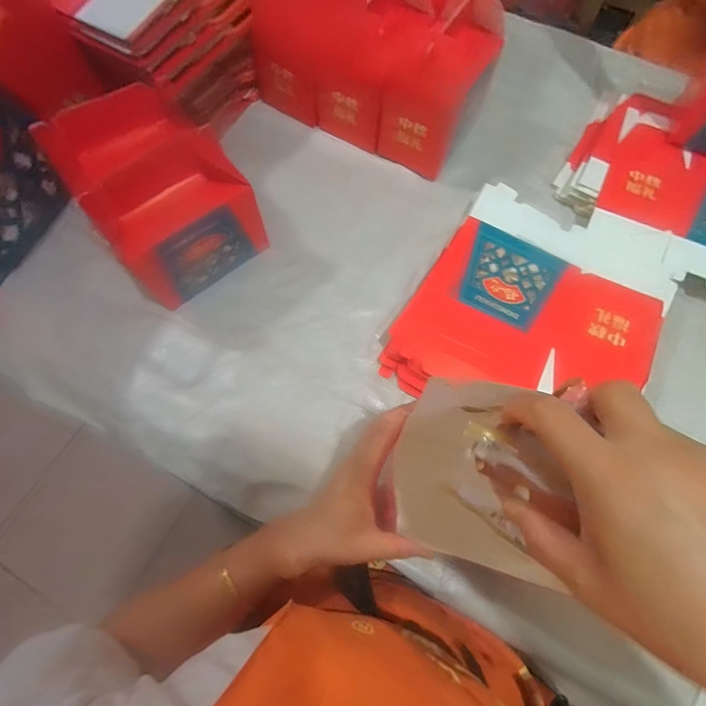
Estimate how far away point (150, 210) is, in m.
0.418
